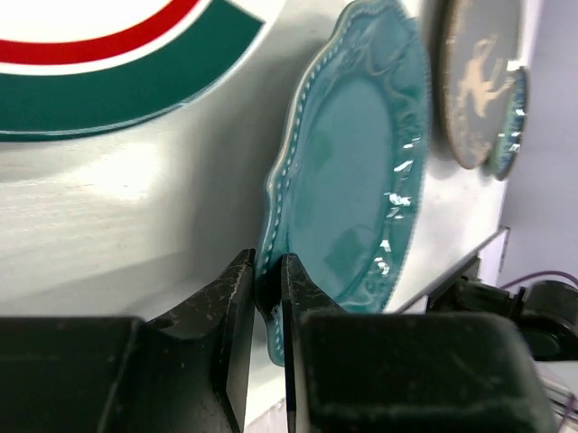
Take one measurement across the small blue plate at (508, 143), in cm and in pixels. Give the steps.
True size ~ 15.0 cm
Edge pixels: (497, 179), (527, 74)
Size in pixels = sqrt((527 - 497)**2 + (179 - 74)**2) = 109 px
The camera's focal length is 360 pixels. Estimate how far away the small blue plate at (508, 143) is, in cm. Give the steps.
Depth = focal length * true size / size in pixels = 360 * 15.0 / 109 = 49.5 cm
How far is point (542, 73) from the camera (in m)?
0.591
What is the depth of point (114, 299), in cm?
13.4
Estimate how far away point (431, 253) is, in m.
0.392
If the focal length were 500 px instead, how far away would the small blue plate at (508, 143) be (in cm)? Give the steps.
Depth = focal length * true size / size in pixels = 500 * 15.0 / 109 = 68.8 cm
